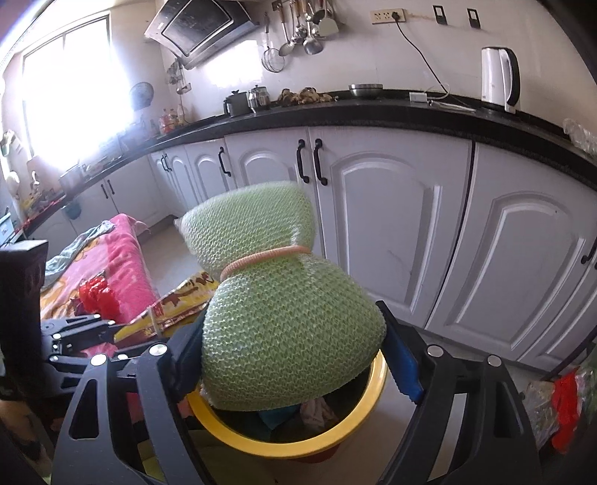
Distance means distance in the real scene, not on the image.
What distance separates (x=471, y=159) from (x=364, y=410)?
44.6 centimetres

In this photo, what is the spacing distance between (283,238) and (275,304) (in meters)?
0.03

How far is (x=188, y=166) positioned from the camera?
1095mm

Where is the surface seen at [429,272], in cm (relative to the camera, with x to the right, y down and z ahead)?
(35.1, 7.3, 52.7)

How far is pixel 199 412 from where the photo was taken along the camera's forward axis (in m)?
0.20

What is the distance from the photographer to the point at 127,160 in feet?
4.49

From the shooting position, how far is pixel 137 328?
0.15 meters

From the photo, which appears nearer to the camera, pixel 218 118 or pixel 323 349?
pixel 323 349

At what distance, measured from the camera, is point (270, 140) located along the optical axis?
0.63 meters

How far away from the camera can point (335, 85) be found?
89.7 cm

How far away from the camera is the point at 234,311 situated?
8.6 cm

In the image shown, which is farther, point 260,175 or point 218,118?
point 218,118

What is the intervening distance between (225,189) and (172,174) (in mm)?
667

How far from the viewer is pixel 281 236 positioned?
10.7cm

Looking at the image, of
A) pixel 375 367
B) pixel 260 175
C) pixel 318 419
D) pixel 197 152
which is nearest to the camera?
pixel 375 367

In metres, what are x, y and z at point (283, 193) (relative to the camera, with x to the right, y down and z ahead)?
(-0.007, -0.029, 0.125)

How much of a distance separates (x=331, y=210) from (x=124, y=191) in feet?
5.59
